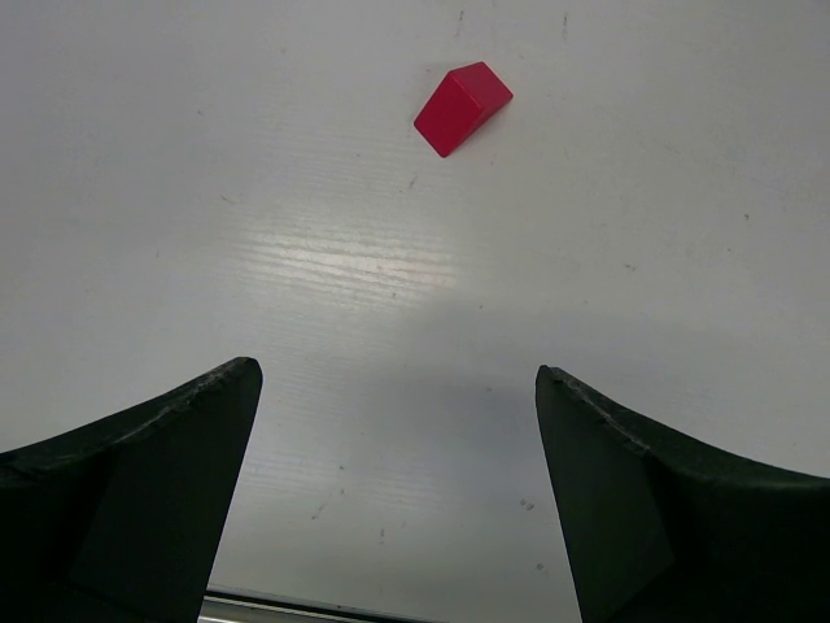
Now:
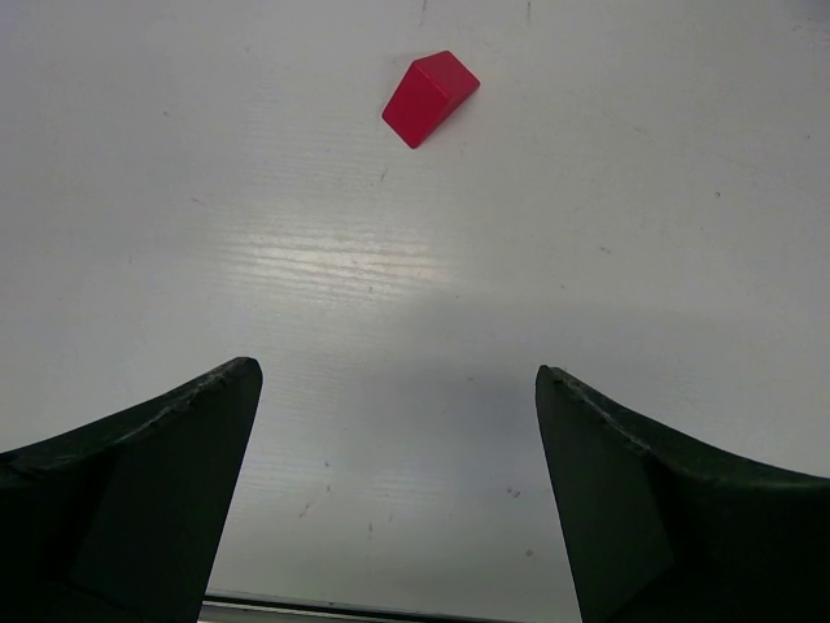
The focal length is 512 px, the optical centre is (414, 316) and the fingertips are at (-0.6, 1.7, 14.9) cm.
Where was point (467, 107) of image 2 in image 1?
[499, 118]
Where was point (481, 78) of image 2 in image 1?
[514, 91]
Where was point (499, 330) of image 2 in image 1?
[520, 341]
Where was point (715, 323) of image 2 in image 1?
[736, 344]
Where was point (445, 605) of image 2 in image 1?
[453, 614]
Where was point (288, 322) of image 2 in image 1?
[310, 324]
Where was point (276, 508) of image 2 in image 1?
[289, 508]
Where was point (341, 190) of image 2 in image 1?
[370, 195]
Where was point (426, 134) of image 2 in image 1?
[457, 143]
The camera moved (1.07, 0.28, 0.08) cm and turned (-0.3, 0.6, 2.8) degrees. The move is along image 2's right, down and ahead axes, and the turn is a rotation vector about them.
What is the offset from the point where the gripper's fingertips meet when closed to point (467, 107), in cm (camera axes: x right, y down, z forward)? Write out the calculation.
Match in image 1: (499, 118)
Lens distortion: small
Without the rotation = (499, 118) rotated by (0.3, -0.6, -2.8) degrees = (484, 111)
Parallax in x = 484 - 467 = 17 px
Pixels from centre = 484 - 414 = 70 px
Depth = (focal length * move right - pixels from centre * move ahead) / parallax = (512 * 1.07 - 70 * 0.08) / 17 = (547.84 - 5.6) / 17 = 542.24 / 17 = 31.9 cm
Right of the camera = (x - centre x) * depth / focal length = (467 - 414) * 31.9 / 512 = 3.3 cm
Down from the camera = (y - centre y) * depth / focal length = (107 - 316) * 31.9 / 512 = -13.0 cm
Offset = (right, down, depth) - fingertips = (3.3, -13.0, 31.9) - (-0.6, 1.7, 14.9) = (3.9, -14.7, 17.0) cm
Would the fingertips close on that exact spot? no
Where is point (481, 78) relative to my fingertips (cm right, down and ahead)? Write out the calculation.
Match in image 1: (514, 91)
Lens distortion: small, but the point shifts too little to triangulate reliably
Depth: about 31.2 cm
Right of the camera = (x - centre x) * depth / focal length = (481 - 414) * 31.2 / 512 = 4.1 cm
Down from the camera = (y - centre y) * depth / focal length = (78 - 316) * 31.2 / 512 = -14.5 cm
Offset = (right, down, depth) - fingertips = (4.1, -14.5, 31.2) - (-0.6, 1.7, 14.9) = (4.7, -16.2, 16.3) cm
Would the fingertips close on that exact spot? no
